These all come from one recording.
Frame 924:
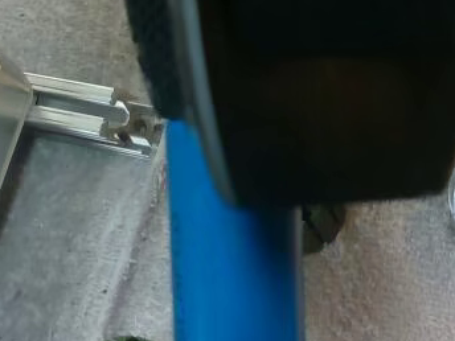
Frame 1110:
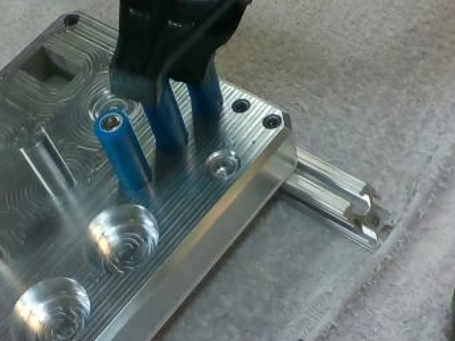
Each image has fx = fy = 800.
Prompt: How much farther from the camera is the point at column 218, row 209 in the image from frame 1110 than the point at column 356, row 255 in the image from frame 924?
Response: 7.7 cm

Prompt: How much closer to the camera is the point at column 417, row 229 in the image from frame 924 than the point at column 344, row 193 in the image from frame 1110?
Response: 11.0 cm

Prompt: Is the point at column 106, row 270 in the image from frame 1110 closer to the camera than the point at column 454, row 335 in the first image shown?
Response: No

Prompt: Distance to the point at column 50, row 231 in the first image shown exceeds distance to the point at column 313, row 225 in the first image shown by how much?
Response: ~5.9 cm

